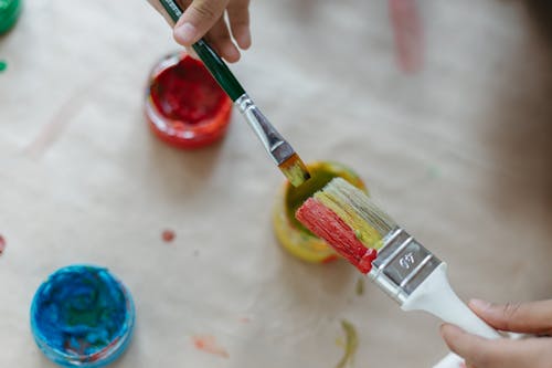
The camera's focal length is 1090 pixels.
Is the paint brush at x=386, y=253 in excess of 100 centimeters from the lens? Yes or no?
no
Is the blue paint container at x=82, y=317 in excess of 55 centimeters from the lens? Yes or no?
yes
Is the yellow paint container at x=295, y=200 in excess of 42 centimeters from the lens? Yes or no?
yes
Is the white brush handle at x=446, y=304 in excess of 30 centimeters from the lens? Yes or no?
yes
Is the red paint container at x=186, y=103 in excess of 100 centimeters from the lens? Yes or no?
no
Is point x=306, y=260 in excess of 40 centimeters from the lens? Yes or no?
yes
